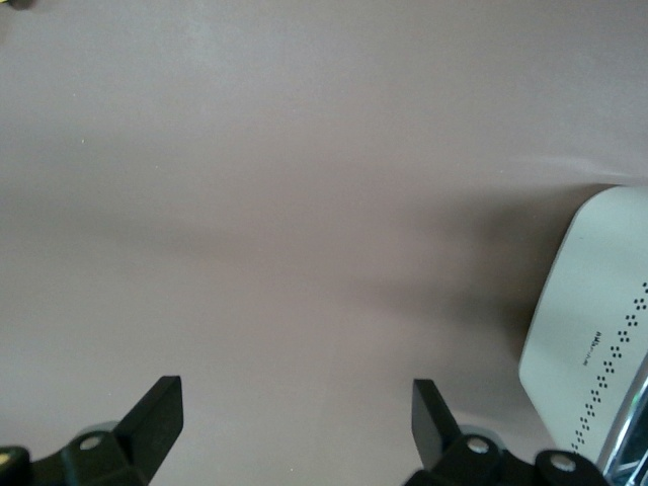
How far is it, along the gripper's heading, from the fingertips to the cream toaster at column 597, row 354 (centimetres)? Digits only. 12.9
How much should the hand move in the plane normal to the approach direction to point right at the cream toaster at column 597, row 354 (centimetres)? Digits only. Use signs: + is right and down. [22.1, 4.1]
